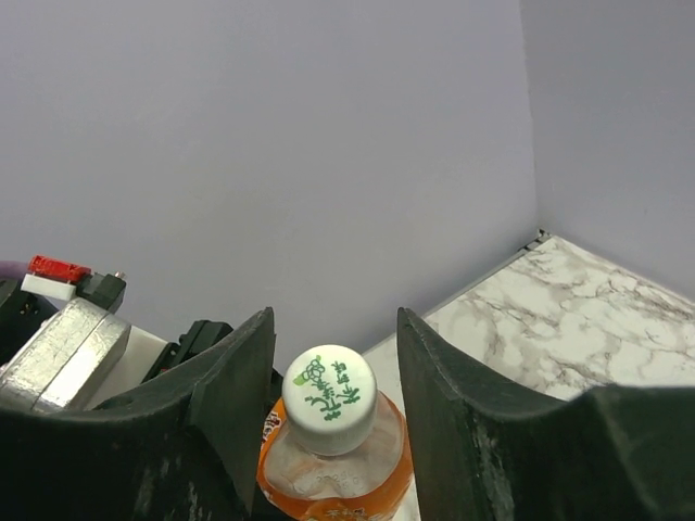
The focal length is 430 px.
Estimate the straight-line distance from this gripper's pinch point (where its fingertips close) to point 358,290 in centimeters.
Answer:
59.9

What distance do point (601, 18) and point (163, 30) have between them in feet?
1.81

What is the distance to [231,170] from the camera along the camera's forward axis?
1.827ft

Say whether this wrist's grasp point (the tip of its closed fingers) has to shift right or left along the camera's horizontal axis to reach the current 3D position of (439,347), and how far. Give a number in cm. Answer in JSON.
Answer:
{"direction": "right", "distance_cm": 2.7}

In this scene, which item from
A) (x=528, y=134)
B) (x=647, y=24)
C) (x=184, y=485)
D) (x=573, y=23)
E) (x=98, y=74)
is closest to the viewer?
(x=184, y=485)

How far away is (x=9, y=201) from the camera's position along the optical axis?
46.5cm

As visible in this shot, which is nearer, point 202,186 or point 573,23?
point 202,186

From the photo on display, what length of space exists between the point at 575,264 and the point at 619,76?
33.1 centimetres

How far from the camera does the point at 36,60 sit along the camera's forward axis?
422mm

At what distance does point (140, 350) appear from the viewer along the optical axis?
20.4 cm

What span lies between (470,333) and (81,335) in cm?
66.4

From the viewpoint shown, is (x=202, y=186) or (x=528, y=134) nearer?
(x=202, y=186)

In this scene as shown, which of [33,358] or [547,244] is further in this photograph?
[547,244]

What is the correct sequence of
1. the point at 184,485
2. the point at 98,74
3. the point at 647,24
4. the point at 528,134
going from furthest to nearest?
the point at 528,134 > the point at 647,24 > the point at 98,74 > the point at 184,485

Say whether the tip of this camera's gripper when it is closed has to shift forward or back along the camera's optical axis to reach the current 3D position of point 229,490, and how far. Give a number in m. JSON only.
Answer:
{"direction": "back", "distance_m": 0.055}

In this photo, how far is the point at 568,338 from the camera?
0.67 meters

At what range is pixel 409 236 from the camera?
2.444 feet

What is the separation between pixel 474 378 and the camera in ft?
0.28

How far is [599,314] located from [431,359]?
707 mm

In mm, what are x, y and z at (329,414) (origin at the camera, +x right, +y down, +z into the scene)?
(-6, 44, 124)

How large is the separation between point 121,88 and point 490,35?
1.707 ft

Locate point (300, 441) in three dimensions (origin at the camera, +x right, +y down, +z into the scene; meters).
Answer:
(-0.016, 0.057, 0.136)

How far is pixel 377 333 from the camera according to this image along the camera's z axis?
32.13 inches

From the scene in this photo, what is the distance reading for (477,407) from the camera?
0.06m

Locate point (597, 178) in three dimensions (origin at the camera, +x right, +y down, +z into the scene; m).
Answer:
(0.409, -0.141, 0.698)

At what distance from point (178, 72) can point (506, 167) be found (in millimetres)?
568

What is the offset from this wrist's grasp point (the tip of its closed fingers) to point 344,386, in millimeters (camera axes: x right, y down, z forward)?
(4, 18, -21)
